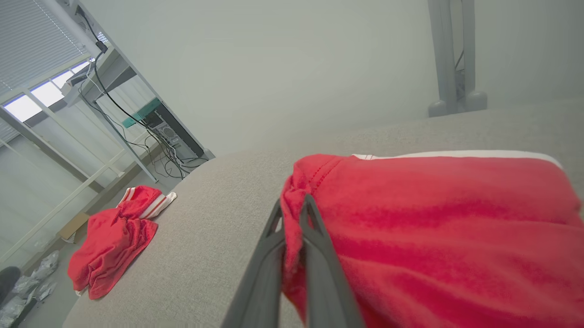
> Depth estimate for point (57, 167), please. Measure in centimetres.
about 172 cm
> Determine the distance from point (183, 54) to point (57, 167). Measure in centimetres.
about 187 cm
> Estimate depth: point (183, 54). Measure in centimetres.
about 71 cm
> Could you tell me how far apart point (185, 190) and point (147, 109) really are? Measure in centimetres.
about 99 cm
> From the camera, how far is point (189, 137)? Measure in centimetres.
about 155 cm
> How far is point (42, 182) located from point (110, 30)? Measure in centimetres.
about 155 cm
